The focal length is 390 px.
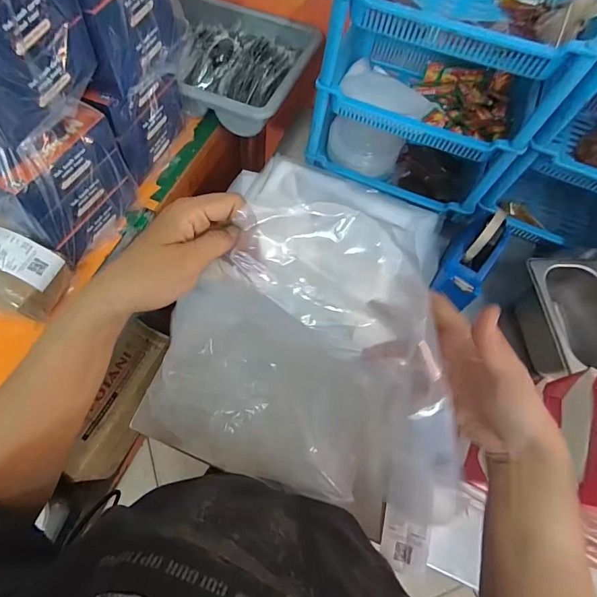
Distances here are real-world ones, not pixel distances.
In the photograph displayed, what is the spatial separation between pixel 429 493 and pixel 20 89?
66.4 centimetres

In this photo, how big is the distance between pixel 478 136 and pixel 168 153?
520 mm

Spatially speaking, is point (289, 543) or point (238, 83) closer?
point (289, 543)

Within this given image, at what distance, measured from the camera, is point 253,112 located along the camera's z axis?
655mm

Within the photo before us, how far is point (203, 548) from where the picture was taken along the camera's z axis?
238mm

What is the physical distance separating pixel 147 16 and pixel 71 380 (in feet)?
1.66

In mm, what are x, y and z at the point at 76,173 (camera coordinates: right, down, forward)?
(-314, -177, 506)

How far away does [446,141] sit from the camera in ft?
1.93

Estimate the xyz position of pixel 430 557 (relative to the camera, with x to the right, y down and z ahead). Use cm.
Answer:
(15.1, 30.6, 50.3)

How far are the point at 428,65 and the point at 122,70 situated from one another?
0.48 metres

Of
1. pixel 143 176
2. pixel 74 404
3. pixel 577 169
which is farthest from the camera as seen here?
pixel 143 176

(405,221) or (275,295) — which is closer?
(275,295)

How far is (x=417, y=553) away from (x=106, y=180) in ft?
2.15

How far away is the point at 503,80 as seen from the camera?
64.4 centimetres

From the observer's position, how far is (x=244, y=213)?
0.917 ft

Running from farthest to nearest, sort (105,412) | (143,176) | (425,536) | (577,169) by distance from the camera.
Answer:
(105,412), (143,176), (577,169), (425,536)

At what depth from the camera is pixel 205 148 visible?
744mm

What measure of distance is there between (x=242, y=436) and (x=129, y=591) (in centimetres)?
33.2

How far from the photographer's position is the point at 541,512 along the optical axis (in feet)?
0.98

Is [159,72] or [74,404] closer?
[74,404]

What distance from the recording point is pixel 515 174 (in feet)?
2.03

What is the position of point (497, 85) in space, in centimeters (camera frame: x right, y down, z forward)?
(31.3, -34.4, 64.9)

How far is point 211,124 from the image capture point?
2.471 feet
